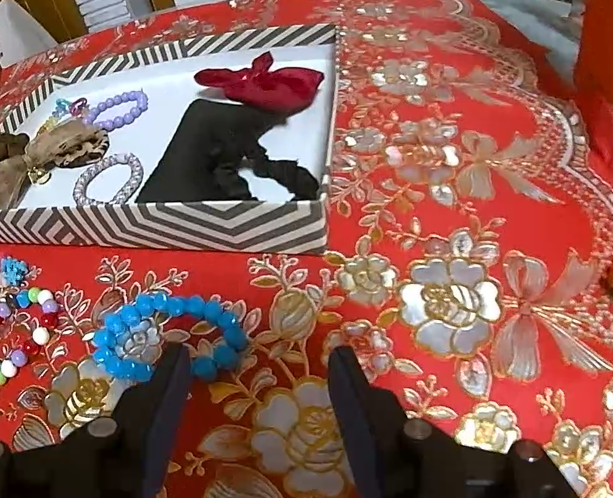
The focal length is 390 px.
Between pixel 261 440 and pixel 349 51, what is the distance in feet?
1.108

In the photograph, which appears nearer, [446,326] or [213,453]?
[213,453]

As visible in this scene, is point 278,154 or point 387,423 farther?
point 278,154

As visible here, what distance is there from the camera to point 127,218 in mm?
178

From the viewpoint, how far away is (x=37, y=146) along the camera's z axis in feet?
0.821

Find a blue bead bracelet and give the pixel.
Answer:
(165,334)

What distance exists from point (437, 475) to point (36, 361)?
195 millimetres

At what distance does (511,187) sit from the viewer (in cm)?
20.4

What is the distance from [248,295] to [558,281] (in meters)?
0.154

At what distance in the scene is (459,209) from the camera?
198 mm

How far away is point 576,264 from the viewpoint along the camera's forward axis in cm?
16.7

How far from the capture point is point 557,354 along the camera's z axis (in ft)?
0.462

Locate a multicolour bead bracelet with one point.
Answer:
(1,334)

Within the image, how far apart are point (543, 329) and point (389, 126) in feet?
0.534

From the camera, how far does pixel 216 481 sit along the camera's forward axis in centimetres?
12.5

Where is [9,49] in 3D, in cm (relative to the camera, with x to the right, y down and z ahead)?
(-92.8, -66.3, 84.7)

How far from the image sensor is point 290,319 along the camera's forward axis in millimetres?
167

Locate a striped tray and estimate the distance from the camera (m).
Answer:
[146, 227], 0.183 m

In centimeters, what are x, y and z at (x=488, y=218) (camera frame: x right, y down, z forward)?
(9.9, -1.6, 19.2)

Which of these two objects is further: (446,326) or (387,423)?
(446,326)
